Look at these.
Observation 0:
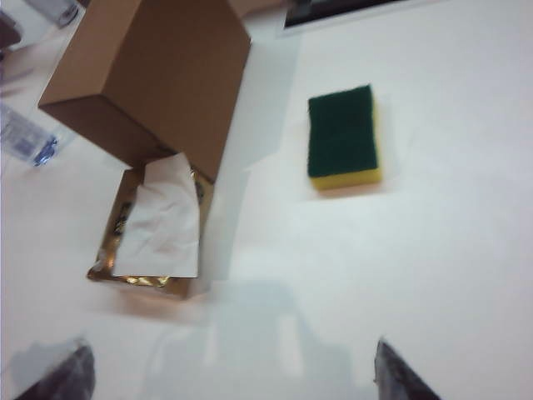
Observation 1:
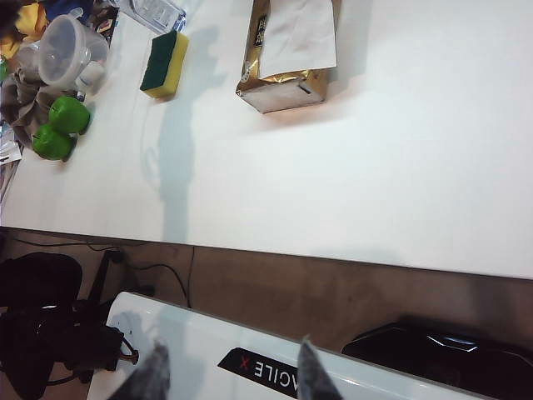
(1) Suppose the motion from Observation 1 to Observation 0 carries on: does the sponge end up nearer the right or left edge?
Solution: right
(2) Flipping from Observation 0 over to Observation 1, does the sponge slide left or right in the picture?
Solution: left
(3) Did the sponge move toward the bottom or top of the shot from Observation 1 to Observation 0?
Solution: bottom
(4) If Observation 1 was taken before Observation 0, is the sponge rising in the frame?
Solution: no
